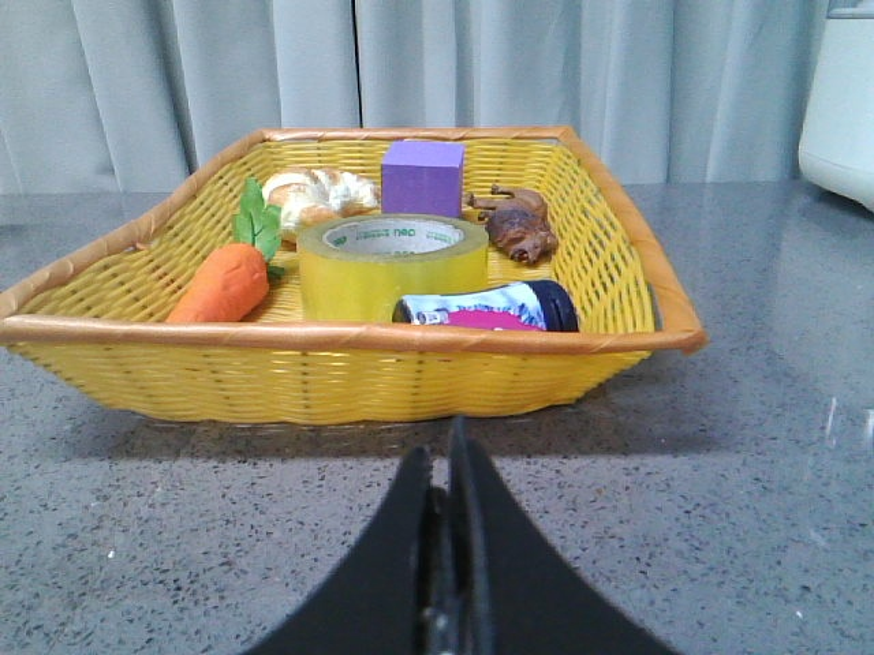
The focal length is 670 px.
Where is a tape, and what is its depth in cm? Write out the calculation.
Position in the image: (391, 264)
Opposite edges: (299, 268), (488, 268)
Size in the image = 488 - 299 = 189 px
True size ≈ 10.4 cm
Depth = focal length × true size / size in the image = 670 × 10.4 / 189 = 36.9 cm
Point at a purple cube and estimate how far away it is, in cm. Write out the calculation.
Position in the image: (421, 176)
Opposite edges: (382, 175), (462, 180)
Size in the image = √((462 - 382)² + (180 - 175)²) = 80 px
True size ≈ 6.1 cm
Depth = focal length × true size / size in the image = 670 × 6.1 / 80 = 51.1 cm
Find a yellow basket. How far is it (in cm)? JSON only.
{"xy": [342, 359], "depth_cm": 26.0}
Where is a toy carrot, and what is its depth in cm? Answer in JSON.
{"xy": [226, 280], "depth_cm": 38.3}
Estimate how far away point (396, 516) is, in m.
0.088
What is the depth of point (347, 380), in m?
0.270
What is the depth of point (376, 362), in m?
0.261
